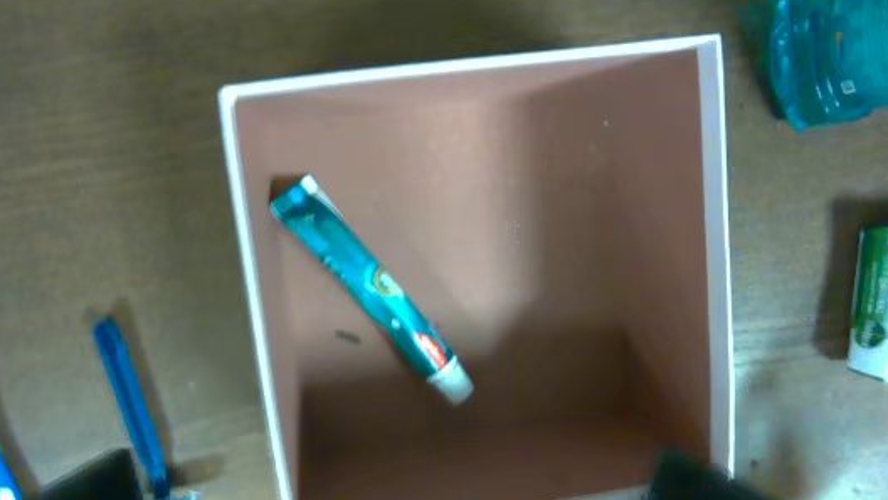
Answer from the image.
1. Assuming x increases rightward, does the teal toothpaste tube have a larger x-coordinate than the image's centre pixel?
no
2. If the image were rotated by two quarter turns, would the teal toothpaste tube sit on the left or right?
right
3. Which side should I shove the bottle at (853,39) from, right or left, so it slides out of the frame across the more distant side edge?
right
